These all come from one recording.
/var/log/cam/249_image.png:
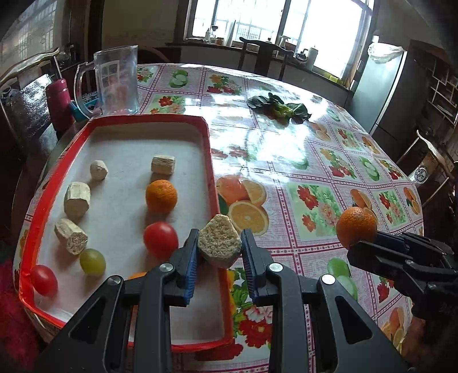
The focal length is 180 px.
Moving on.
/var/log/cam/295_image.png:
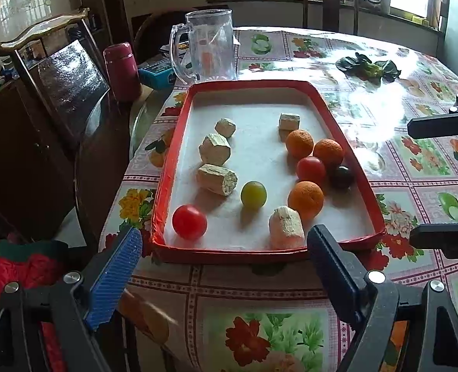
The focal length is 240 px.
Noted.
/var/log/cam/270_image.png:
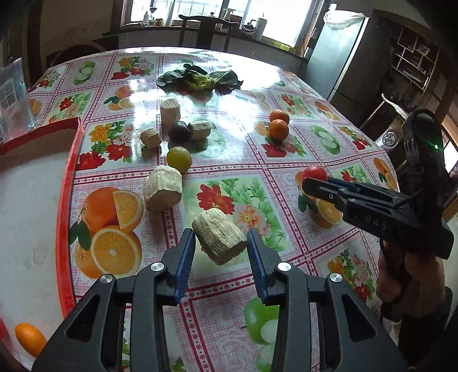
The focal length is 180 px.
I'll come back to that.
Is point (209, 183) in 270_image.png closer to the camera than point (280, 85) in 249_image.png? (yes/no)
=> Yes
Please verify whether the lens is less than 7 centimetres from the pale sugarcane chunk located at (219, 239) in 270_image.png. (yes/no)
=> No
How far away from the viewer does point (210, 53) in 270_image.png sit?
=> 39.5 centimetres
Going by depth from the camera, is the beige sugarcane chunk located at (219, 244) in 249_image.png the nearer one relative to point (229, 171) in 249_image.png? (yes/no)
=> Yes
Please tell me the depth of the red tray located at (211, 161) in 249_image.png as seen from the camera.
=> 20.3 centimetres
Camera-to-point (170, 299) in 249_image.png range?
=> 6.5 centimetres
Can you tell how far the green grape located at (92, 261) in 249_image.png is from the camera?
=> 11.0 centimetres
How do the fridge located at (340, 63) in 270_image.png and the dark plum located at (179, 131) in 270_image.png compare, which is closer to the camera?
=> The dark plum
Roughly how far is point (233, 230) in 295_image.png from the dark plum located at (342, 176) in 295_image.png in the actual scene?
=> 12.7 centimetres
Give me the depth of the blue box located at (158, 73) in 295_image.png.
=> 42.2 centimetres
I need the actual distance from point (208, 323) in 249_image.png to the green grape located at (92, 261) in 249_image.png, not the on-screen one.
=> 11.1 centimetres
